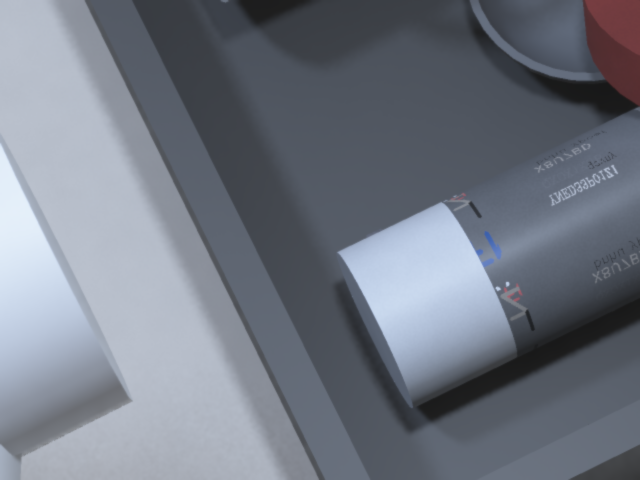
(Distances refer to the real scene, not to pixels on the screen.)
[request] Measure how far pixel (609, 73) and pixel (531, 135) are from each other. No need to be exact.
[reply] approx. 71 mm
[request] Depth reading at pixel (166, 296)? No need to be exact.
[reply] approx. 852 mm
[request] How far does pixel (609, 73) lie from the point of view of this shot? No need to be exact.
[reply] approx. 792 mm
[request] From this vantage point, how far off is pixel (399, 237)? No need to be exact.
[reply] approx. 793 mm
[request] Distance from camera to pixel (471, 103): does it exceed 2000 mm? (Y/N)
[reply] N
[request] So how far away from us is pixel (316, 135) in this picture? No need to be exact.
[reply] approx. 863 mm
